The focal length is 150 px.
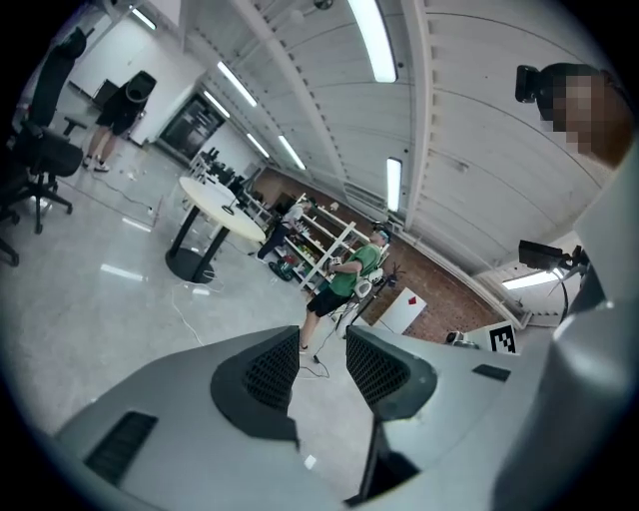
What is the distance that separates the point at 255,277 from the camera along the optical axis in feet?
7.43

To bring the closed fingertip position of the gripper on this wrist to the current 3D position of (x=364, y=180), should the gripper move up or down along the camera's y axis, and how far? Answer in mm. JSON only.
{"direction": "up", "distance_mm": 1769}

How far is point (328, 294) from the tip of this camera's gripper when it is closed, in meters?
1.42

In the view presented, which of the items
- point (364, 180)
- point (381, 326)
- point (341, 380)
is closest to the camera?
point (341, 380)

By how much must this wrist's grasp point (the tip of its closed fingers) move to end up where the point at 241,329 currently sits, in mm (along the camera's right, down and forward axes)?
(-744, 660, 1088)

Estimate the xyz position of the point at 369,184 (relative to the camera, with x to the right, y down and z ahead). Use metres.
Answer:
(1.143, -1.613, 3.293)

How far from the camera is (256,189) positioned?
6129 mm

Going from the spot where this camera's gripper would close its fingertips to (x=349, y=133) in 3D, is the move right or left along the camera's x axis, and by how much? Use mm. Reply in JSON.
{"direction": "right", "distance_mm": 495}

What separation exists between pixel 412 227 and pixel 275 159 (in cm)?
529.0

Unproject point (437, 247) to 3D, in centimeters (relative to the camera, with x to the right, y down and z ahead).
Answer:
(279.7, -12.7, 310.3)

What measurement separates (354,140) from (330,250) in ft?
7.78

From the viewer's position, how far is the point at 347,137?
7.735 ft

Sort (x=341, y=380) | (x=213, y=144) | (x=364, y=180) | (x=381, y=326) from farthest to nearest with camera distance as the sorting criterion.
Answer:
(x=213, y=144)
(x=364, y=180)
(x=381, y=326)
(x=341, y=380)

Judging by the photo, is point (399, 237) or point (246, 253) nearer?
point (246, 253)

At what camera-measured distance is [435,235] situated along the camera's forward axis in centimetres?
284.5

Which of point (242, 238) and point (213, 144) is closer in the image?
point (242, 238)

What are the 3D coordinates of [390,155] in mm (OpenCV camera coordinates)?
(1125, -1579, 2071)

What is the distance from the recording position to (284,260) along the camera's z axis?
3231 millimetres

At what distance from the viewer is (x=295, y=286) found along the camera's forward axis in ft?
10.65

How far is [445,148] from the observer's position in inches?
50.13

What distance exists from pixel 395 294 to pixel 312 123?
4052 mm

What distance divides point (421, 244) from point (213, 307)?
374.8cm

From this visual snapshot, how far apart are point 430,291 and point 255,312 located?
11.756ft

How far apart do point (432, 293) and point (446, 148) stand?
2983mm

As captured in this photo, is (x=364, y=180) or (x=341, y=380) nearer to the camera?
(x=341, y=380)

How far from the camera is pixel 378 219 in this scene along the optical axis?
150.19 inches

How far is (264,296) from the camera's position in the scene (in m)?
1.99
